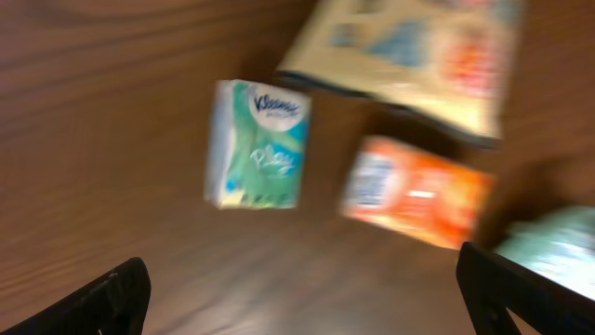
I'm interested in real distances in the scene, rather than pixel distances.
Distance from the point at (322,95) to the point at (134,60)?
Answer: 5.5 inches
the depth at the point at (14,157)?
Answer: 8.9 inches
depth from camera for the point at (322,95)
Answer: 8.4 inches
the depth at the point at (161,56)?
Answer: 8.6 inches
